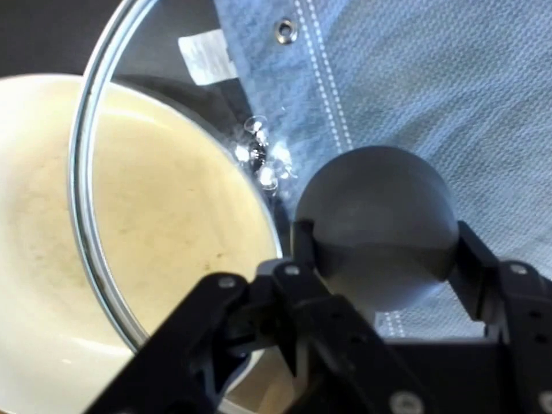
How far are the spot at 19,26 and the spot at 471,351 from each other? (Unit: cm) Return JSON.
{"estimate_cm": 35.8}
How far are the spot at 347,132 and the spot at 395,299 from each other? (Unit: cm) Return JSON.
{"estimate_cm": 20.3}
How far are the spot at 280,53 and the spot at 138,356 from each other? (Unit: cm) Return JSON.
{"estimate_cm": 26.4}
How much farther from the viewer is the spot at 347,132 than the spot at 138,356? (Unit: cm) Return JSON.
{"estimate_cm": 23.7}
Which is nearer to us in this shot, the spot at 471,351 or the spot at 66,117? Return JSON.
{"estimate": "spot at 471,351"}
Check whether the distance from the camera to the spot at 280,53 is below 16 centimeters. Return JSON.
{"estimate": false}
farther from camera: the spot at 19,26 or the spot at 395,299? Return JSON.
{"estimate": "spot at 19,26"}
